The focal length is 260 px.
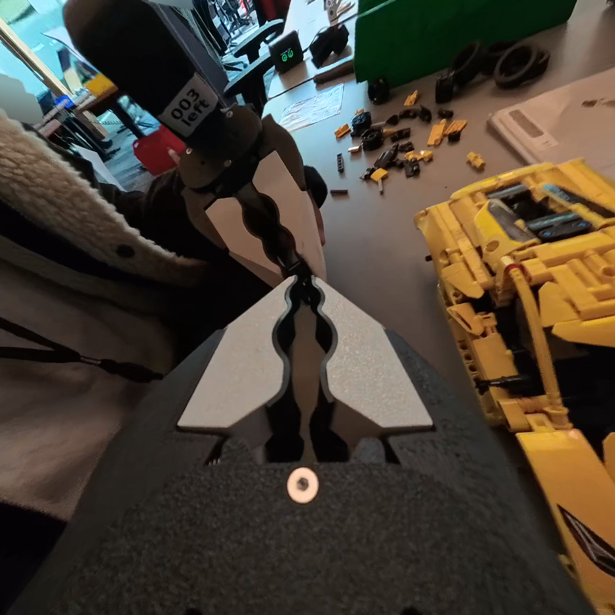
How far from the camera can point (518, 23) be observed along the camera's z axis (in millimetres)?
353

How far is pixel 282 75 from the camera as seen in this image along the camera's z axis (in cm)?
68.7

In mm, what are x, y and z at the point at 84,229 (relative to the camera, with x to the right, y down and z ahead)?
(-191, -67, 221)

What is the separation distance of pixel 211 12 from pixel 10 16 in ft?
9.91

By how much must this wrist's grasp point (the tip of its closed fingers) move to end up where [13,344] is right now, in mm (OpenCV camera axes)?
(-224, 44, 46)

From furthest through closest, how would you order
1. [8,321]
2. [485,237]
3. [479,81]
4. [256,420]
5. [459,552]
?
1. [479,81]
2. [8,321]
3. [485,237]
4. [256,420]
5. [459,552]

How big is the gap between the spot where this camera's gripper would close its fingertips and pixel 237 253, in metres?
0.05

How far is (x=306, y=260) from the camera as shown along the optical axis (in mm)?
155

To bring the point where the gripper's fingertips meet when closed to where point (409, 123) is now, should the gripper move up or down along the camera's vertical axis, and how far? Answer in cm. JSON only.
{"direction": "up", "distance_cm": 24.3}

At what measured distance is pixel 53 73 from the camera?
3795 mm

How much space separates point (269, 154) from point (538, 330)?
0.613 ft

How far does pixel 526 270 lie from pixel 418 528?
147 mm

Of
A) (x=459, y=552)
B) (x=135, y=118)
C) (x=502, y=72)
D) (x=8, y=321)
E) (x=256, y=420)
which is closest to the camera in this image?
(x=459, y=552)

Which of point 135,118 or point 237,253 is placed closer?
point 237,253

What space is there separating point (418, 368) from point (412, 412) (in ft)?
0.06

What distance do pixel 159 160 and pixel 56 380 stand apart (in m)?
3.36

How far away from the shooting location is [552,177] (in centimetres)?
17.9

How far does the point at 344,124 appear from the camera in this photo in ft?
1.41

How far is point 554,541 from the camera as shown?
129 millimetres

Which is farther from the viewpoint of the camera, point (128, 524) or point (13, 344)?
point (13, 344)

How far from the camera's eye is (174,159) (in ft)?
8.94

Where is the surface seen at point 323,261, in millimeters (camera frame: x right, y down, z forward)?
(10, -29, 160)

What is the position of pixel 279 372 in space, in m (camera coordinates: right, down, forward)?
(-0.009, 0.020, 0.078)

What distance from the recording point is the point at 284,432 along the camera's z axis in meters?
0.20

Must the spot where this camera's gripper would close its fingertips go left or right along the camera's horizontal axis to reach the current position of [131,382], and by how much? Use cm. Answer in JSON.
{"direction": "left", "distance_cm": 17.8}

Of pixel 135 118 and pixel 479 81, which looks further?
pixel 135 118

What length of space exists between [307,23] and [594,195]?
1.15 m
